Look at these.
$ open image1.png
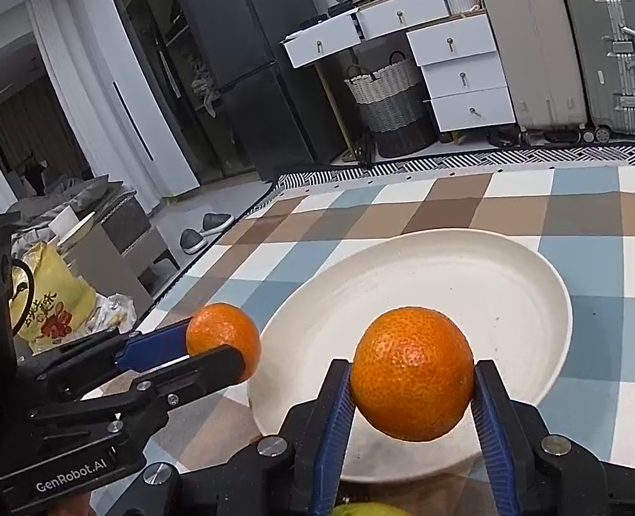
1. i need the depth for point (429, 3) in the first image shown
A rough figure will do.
~140 cm
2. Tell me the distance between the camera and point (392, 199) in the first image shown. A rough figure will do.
~47 cm
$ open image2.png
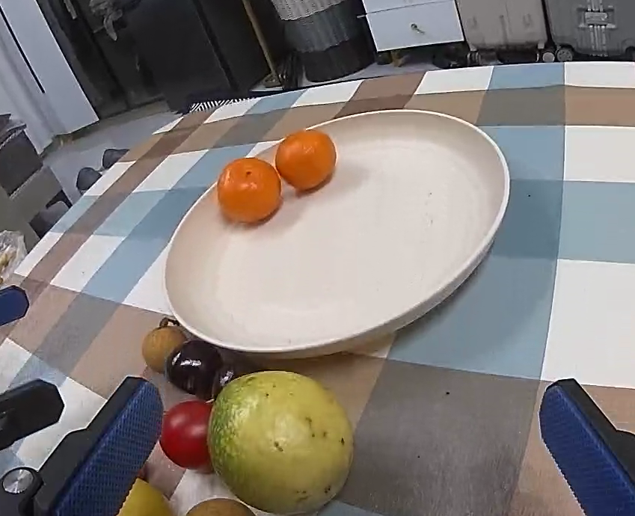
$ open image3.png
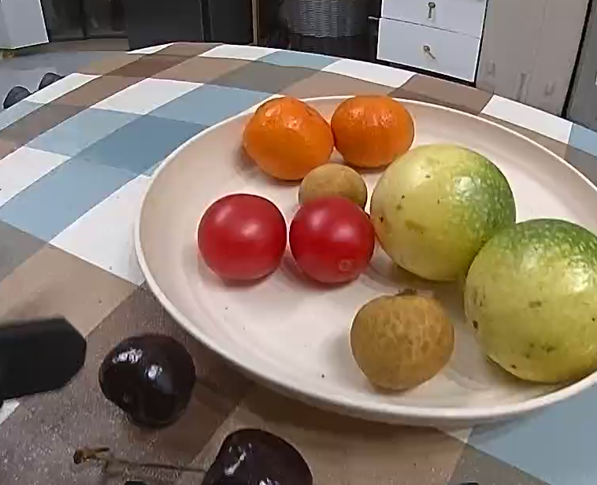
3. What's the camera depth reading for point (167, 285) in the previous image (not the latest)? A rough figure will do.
~27 cm
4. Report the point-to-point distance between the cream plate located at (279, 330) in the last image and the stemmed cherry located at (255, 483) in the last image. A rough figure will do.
~7 cm
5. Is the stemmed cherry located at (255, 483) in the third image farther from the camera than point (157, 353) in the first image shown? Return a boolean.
False
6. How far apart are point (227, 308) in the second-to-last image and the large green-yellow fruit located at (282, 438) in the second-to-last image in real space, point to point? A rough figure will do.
~14 cm
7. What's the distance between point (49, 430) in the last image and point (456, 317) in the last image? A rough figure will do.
~16 cm
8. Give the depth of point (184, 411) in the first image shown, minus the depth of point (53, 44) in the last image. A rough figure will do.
-249 cm
